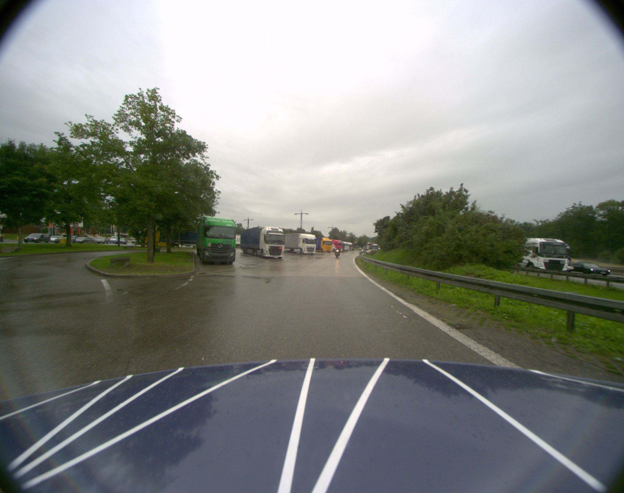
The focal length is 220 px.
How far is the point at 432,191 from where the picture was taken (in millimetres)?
14153

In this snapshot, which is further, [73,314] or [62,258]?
[62,258]

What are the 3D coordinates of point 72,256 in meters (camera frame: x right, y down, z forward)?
(-21.77, 0.71, 19.84)

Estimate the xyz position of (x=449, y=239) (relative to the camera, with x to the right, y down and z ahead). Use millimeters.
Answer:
(6663, -464, 10696)

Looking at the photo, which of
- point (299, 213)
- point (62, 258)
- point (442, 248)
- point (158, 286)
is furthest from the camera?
point (299, 213)

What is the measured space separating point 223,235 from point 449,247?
55.2ft

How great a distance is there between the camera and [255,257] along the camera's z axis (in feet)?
92.7

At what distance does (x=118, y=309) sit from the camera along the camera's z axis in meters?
5.86

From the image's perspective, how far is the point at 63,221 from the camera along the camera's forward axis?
89.3 ft

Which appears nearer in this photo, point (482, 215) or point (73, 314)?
point (73, 314)

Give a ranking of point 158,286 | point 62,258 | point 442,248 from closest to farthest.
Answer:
point 158,286, point 442,248, point 62,258

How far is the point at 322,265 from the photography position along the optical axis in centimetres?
1879

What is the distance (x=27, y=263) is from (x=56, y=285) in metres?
10.8

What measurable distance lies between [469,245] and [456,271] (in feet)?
4.64

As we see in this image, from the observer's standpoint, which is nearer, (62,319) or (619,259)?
(62,319)

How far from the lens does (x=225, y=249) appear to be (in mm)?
17519

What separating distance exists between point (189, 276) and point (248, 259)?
43.6 feet

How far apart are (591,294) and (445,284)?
12.4 m

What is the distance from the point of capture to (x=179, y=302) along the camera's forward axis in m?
6.59

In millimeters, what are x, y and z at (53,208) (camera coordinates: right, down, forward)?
(-31374, -4874, 26471)

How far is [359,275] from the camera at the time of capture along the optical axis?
12.4 metres

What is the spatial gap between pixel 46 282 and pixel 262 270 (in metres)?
9.92

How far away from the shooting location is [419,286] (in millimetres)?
8292
